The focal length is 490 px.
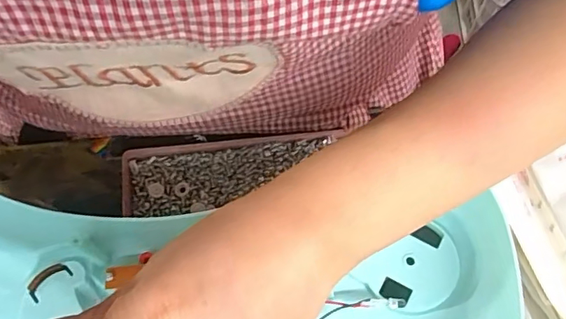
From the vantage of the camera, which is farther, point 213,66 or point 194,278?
point 213,66

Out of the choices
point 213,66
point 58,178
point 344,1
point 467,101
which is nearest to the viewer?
point 344,1

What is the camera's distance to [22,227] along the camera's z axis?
0.259m

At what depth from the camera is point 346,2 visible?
7.10 inches

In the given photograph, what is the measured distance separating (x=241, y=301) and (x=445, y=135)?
106mm

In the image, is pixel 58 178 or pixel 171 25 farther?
pixel 58 178

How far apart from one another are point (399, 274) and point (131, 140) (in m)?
0.198

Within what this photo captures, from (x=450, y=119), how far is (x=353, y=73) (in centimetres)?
9.4

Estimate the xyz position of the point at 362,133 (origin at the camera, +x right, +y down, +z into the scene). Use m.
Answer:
(0.034, -0.010, 0.203)

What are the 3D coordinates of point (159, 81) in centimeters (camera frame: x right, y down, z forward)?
(-5.8, -3.7, 24.0)

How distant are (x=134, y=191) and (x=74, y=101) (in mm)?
82

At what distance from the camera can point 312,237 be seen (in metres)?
0.190

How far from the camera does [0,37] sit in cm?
18.5

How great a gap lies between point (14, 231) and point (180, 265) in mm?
144

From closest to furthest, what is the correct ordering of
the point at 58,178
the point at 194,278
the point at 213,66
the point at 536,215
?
1. the point at 194,278
2. the point at 213,66
3. the point at 536,215
4. the point at 58,178

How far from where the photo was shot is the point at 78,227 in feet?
0.842

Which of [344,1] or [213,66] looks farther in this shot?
[213,66]

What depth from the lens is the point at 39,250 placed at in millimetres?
262

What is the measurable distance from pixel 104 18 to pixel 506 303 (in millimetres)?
212

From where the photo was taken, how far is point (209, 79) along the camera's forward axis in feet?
0.804

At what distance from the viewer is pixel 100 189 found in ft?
1.106

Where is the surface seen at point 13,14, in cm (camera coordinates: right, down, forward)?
(-9.0, -4.8, 17.4)

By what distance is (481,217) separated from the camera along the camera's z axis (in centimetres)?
25.1
